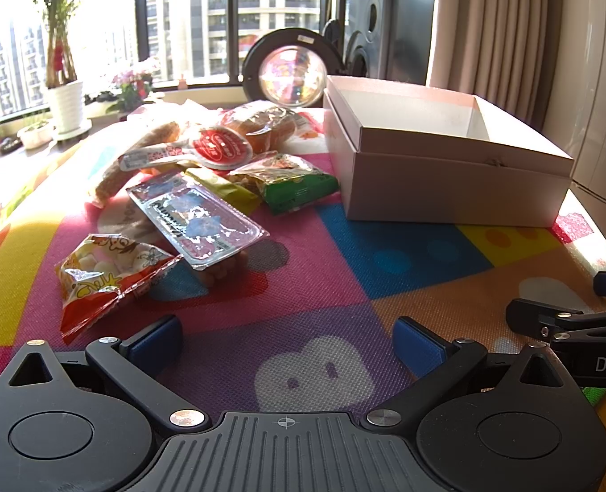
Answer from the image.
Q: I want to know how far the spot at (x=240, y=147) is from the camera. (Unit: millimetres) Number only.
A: 270
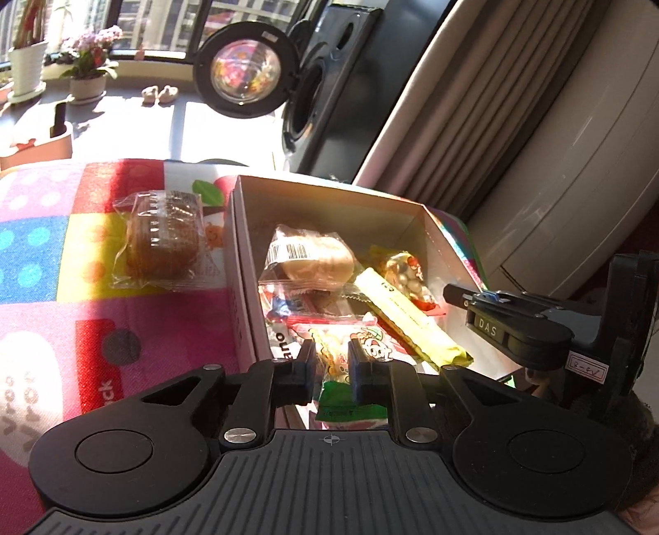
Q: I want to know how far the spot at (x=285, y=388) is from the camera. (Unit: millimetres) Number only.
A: 95
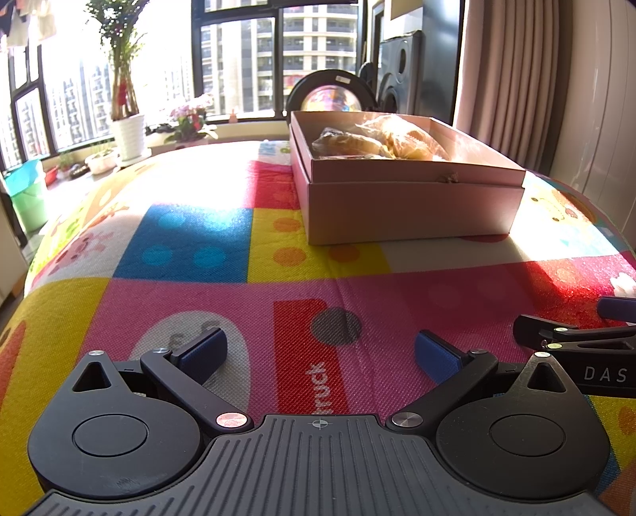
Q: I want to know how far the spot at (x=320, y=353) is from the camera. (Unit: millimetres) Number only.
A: 150
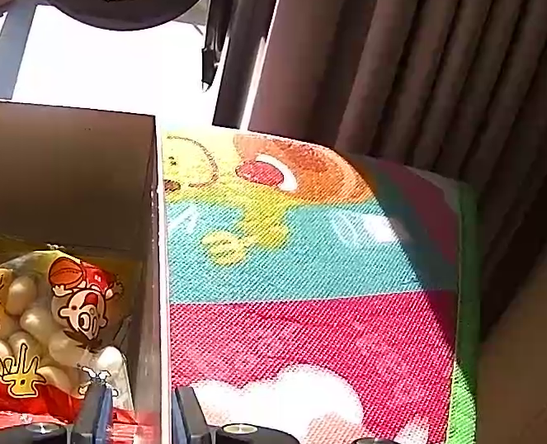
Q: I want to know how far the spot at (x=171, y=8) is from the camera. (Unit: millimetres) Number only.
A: 1394
